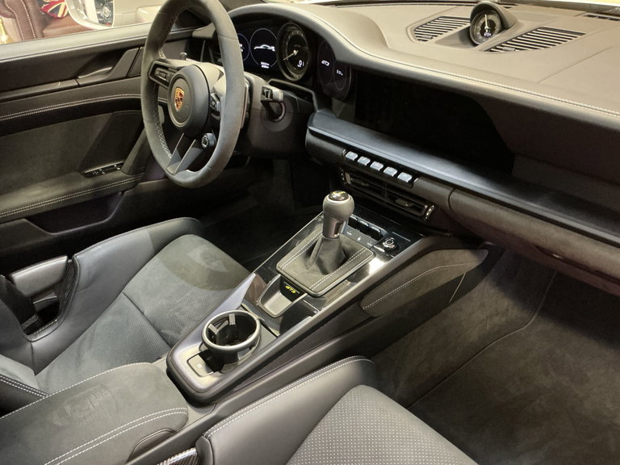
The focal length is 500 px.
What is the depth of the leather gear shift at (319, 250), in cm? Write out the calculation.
Edge pixels: (352, 197), (291, 282)
Real size ≈ 16.7 cm
Apparent size = √((352 − 291)² + (282 − 197)²) = 105 px
Depth = focal length × real size ÷ apparent size = 500 × 16.7 ÷ 105 = 79.5 cm
